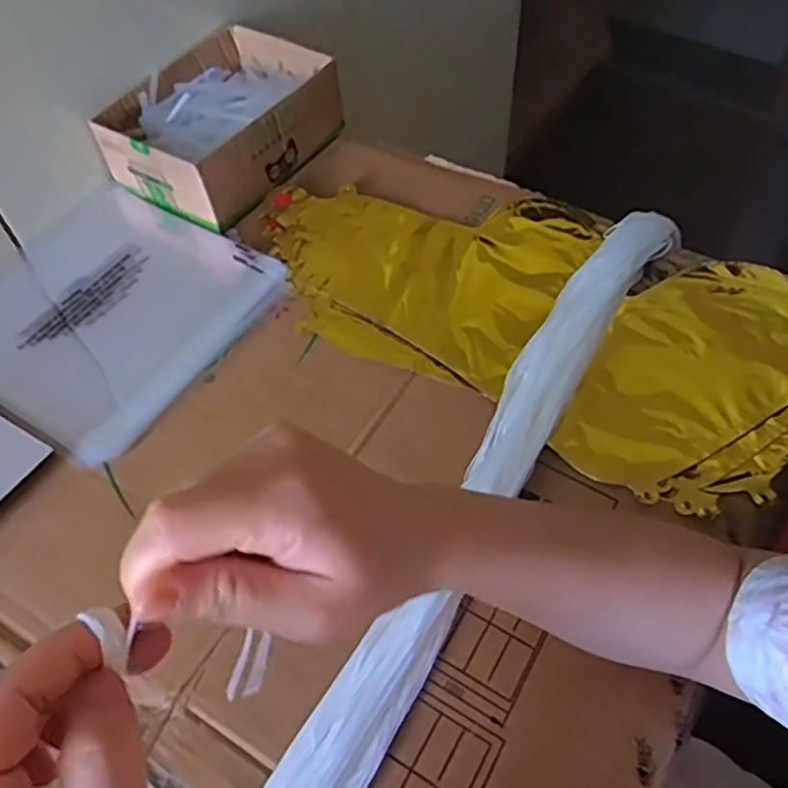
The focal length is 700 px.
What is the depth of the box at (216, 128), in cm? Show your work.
Edges: (137, 195), (326, 54)
Actual size ≈ 21.3 cm
Size in pixels = √((326 - 137)² + (195 - 54)²) = 236 px
Distance = focal length × actual size / size in pixels = 700 × 21.3 / 236 = 63.2 cm
